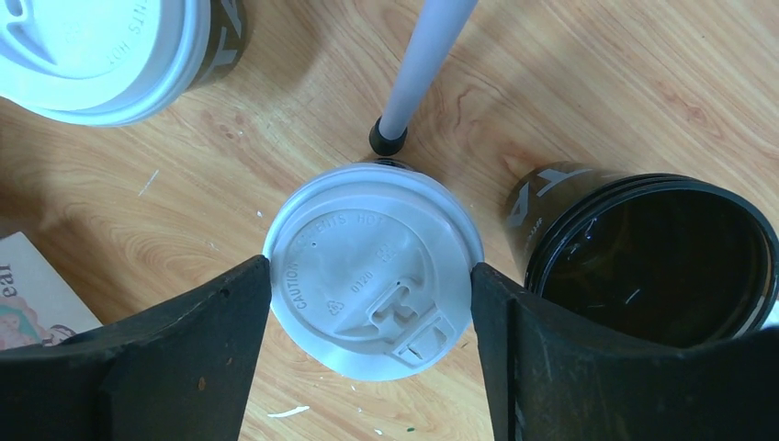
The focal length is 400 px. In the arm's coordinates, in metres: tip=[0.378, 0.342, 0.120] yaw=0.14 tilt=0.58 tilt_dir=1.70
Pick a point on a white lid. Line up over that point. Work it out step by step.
White lid: at (374, 252)
Spot straight below the gripper: (369, 265)
Offset right in the picture ≈ 0.003 m
Offset up in the picture ≈ 0.011 m
Picture right, in the arm's axes = (cos(yaw), sin(yaw)) = (cos(0.14), sin(0.14)) = (0.990, 0.140)
Picture up, in the arm's axes = (-sin(yaw), cos(yaw)) = (-0.140, 0.990)
Move = offset right · picture right + offset up · picture up = 0.003 · (0.990, 0.140) + 0.011 · (-0.140, 0.990) = (0.001, 0.011) m
Goal = tip + move = (0.378, 0.342) + (0.001, 0.011) = (0.379, 0.353) m
Distance to move = √(0.001² + 0.011²) = 0.011 m
Already lined up (within 0.02 m)? 0.011 < 0.02, so yes
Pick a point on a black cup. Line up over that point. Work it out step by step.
Black cup: at (645, 248)
Spot straight below the gripper: (369, 265)
Offset right in the picture ≈ 0.140 m
Offset up in the picture ≈ -0.016 m (measured parallel to the ground, though from here the point appears above the landing spot)
Picture right, in the arm's axes = (cos(yaw), sin(yaw)) = (cos(0.14), sin(0.14)) = (0.990, 0.140)
Picture up, in the arm's axes = (-sin(yaw), cos(yaw)) = (-0.140, 0.990)
Move = offset right · picture right + offset up · picture up = 0.140 · (0.990, 0.140) + (-0.016) · (-0.140, 0.990) = (0.141, 0.004) m
Goal = tip + move = (0.378, 0.342) + (0.141, 0.004) = (0.519, 0.346) m
Distance to move = √(0.141² + 0.004²) = 0.141 m
Already lined up (within 0.02 m)? 0.141 ≥ 0.02, so no
